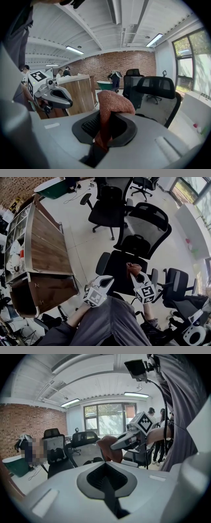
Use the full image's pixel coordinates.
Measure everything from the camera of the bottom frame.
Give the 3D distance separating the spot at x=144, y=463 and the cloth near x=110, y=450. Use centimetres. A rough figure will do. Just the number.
95
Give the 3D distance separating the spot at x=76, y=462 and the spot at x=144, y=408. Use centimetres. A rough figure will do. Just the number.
394
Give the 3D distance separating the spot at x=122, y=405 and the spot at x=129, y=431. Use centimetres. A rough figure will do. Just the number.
339
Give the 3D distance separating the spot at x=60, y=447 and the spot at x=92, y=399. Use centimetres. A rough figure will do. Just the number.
305
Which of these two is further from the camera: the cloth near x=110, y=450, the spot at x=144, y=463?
spot at x=144, y=463
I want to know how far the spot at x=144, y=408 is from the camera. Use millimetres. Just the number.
2379
